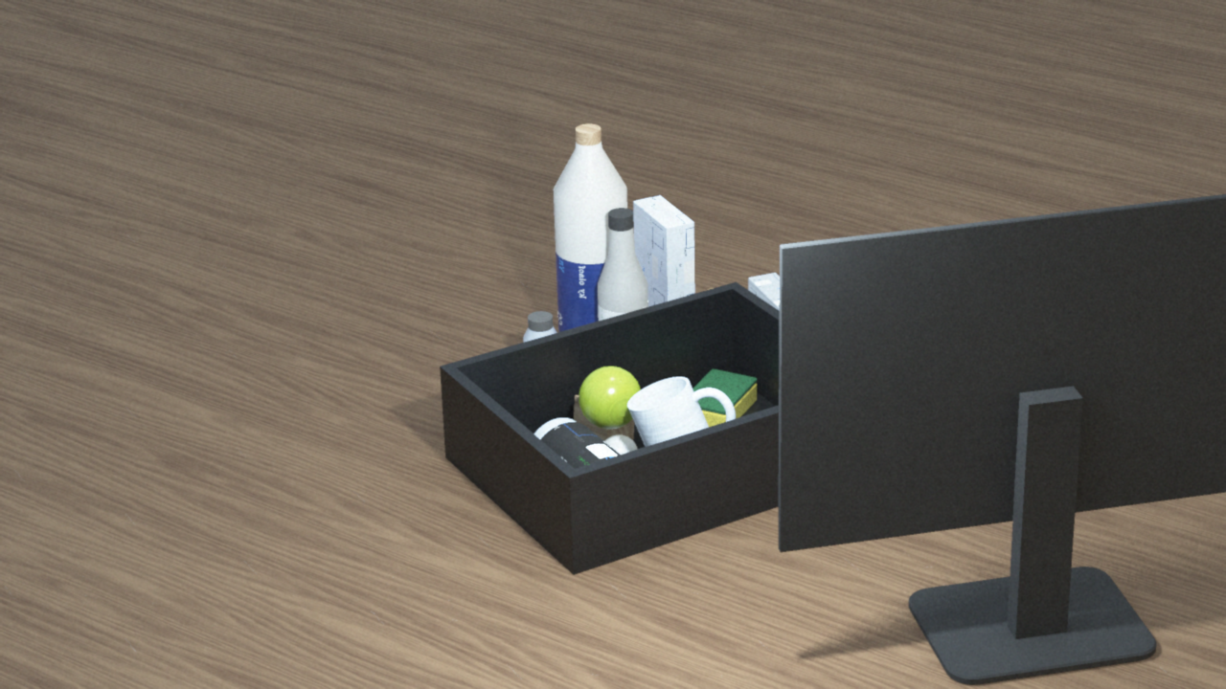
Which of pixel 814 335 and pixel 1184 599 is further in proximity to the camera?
pixel 1184 599

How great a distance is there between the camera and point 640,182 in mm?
3661

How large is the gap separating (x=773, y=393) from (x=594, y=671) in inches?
23.03

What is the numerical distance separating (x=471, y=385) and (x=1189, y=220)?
0.84 m

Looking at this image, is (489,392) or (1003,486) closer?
(1003,486)

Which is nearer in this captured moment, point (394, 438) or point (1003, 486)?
point (1003, 486)

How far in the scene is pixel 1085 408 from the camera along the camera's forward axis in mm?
2514

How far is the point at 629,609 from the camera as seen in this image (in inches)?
105.34

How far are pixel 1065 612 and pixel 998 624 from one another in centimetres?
7.1

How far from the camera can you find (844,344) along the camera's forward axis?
2424 mm

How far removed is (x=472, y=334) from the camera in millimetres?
3247

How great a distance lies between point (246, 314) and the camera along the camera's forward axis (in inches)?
130.48

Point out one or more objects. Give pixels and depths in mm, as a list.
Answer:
- box (664,249): 3138 mm

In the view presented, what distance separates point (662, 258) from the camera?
124.00 inches

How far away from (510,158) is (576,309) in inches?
27.61

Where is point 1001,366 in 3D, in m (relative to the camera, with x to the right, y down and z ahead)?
(0.374, 0.022, 2.472)

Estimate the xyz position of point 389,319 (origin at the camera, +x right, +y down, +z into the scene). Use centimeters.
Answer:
(-28.7, -3.3, 329.2)

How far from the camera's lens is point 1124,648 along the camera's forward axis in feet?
8.44
